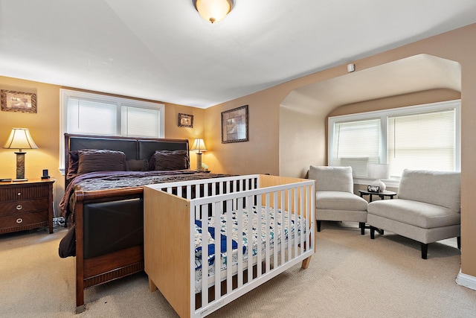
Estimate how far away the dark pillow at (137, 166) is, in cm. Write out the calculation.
Opposite edges: (127, 164), (148, 165)
Physical size ≈ 37.8 cm
Size in pixels = √((148 - 127)² + (165 - 164)²) = 21 px
Focal length ≈ 210 px
Depth = focal length × physical size / size in pixels = 210 × 37.8 / 21 = 378.0 cm
